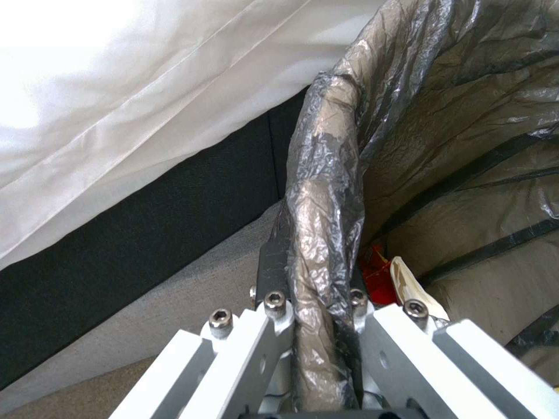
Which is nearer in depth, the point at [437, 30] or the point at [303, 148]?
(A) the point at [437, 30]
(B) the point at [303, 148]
B
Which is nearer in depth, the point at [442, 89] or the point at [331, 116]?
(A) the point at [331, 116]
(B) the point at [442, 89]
A
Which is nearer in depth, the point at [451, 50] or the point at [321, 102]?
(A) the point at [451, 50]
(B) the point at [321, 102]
B
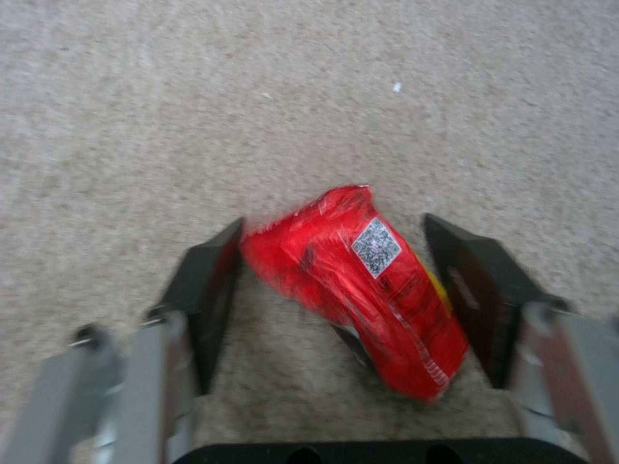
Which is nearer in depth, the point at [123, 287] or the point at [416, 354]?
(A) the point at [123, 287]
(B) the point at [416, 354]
B
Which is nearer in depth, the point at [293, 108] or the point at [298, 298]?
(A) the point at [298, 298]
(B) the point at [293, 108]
A
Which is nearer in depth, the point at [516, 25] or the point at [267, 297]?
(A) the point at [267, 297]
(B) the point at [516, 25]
A
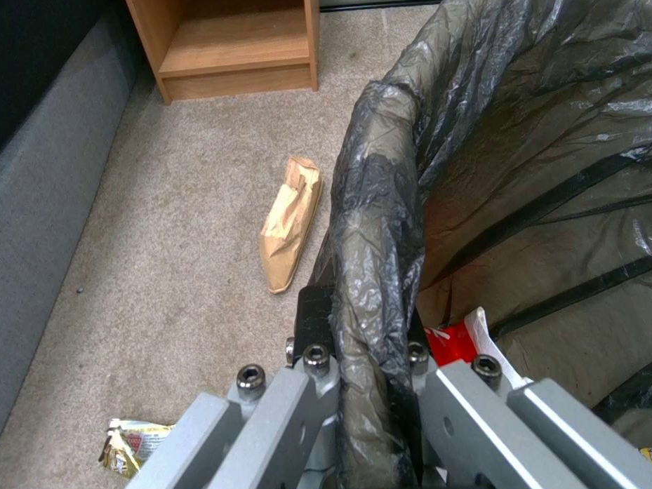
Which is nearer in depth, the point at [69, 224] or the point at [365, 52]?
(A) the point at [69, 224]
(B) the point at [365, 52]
A
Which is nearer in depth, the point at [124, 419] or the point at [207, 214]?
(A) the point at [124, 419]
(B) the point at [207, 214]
A
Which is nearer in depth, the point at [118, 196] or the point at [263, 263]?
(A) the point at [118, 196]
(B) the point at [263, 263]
B
